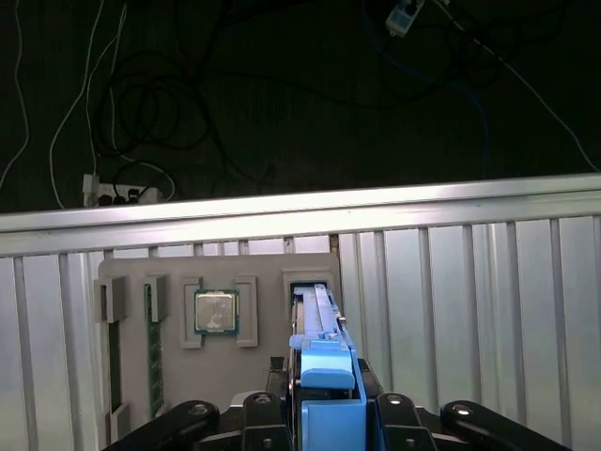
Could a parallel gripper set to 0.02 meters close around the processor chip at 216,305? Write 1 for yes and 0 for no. 0
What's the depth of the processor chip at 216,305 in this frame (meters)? 0.308 meters
